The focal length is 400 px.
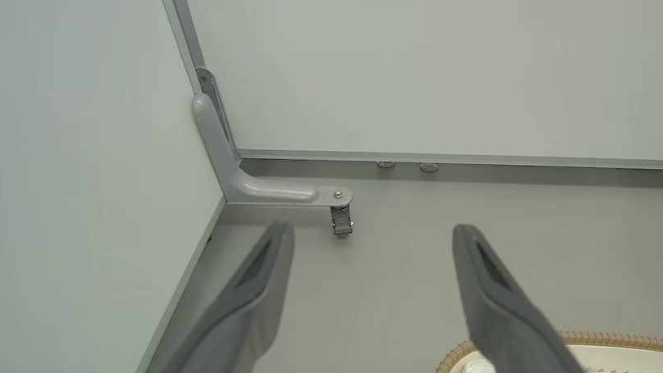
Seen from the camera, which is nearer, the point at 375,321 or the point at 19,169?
the point at 19,169

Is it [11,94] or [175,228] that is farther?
[175,228]

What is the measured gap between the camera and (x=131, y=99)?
1.414ft

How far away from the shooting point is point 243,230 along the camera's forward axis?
0.710 m

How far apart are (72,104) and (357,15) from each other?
0.382 metres

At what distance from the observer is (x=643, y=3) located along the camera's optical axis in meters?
0.515

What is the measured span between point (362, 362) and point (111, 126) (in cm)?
39.8

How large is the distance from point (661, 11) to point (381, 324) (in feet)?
1.907

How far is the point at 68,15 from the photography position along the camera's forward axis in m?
0.347

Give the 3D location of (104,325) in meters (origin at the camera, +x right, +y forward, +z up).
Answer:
(-0.219, 0.388, -0.134)

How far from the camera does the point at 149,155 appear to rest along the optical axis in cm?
46.2

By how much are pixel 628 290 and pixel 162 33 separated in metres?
0.727

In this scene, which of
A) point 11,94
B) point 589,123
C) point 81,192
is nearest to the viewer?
point 11,94

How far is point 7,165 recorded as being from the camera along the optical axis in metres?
0.294

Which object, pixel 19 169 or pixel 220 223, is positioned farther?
pixel 220 223

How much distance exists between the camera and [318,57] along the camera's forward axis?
24.64 inches

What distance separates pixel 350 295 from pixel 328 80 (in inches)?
13.30

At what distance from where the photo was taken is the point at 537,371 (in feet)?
0.202

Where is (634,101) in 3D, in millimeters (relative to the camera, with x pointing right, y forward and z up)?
(481, 600, 137)

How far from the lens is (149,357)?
46.2 cm

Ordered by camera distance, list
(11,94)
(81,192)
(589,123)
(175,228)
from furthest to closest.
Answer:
(589,123)
(175,228)
(81,192)
(11,94)

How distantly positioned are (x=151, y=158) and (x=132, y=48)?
0.382ft

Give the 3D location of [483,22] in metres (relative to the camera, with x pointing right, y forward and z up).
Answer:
(0.215, 0.562, 0.232)
